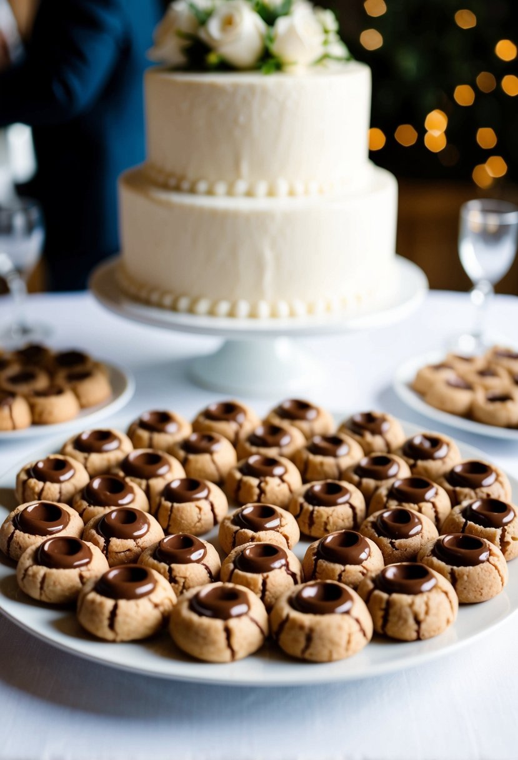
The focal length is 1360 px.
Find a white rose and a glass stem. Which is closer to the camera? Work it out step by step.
White rose: at (298, 37), depth ~ 105.7 cm
Glass stem: at (481, 308), depth ~ 121.1 cm
Depths: 105.7 < 121.1
Closer to the camera: white rose
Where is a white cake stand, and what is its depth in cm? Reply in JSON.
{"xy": [260, 338], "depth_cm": 107.3}
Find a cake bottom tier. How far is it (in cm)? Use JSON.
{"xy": [260, 250], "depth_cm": 106.6}
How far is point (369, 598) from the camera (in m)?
0.786
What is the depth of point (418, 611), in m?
0.772
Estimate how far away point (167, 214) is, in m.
1.082
